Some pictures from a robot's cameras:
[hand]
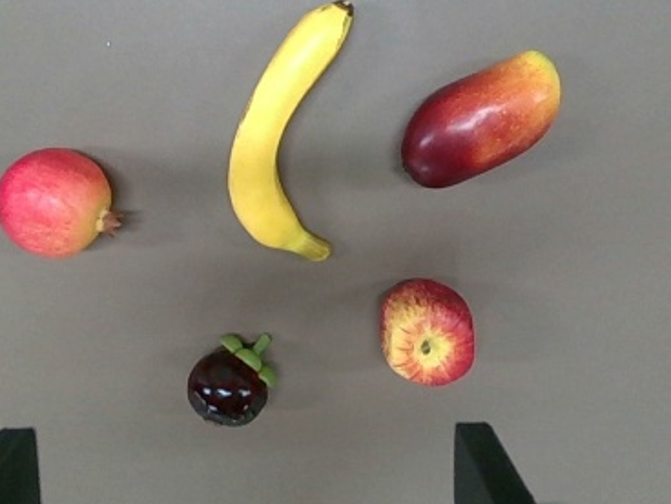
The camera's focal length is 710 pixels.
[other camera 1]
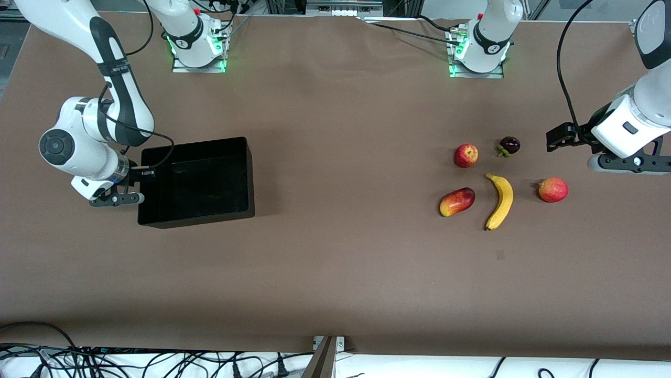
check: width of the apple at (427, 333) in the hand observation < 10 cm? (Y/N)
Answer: Y
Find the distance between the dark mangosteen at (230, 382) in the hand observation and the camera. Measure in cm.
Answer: about 52.1 cm
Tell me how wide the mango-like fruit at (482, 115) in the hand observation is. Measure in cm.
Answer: about 6.4 cm
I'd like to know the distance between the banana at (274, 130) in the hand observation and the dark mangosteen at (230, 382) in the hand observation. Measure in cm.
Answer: about 18.9 cm
